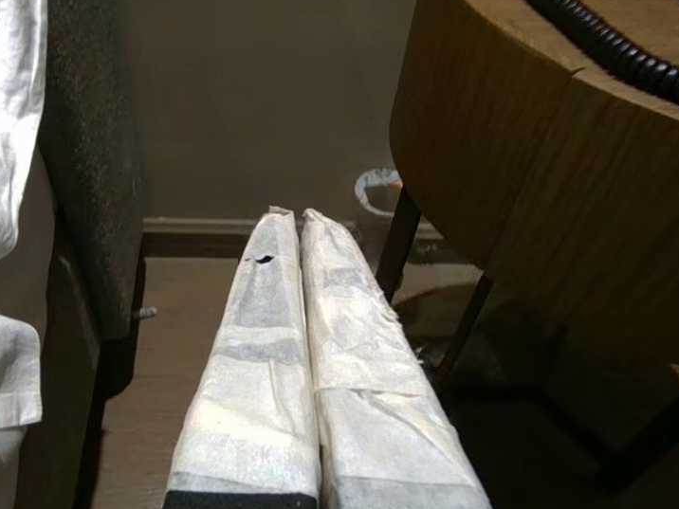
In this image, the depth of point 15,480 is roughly 39.4 cm.
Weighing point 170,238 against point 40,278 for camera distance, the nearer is point 40,278.
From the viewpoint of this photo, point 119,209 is 67.9 cm away.
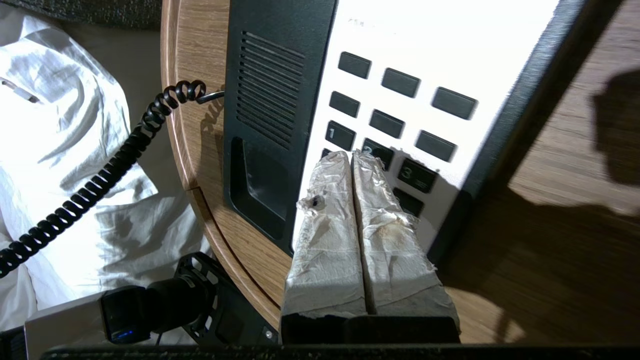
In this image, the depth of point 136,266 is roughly 66.1 cm.
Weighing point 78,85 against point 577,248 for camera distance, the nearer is point 577,248.
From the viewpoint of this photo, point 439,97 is 11.3 cm away.
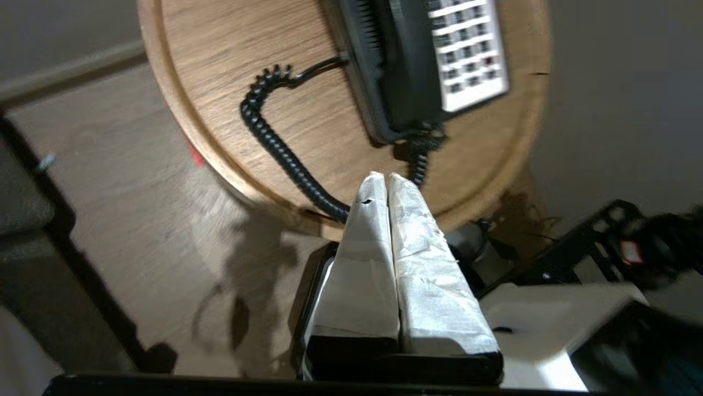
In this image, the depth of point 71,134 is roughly 74.5 cm.
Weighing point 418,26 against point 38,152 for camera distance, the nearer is point 418,26.
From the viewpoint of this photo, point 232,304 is 86.2 cm away.
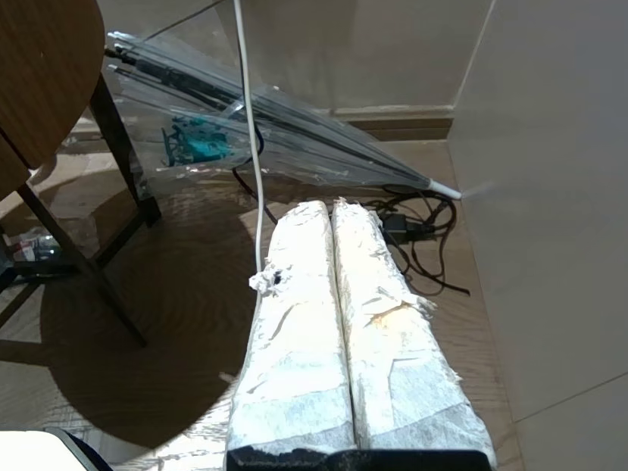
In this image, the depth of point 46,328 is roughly 72.7 cm.
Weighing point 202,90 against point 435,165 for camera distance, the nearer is point 202,90.
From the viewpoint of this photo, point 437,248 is 79.8 cm away.
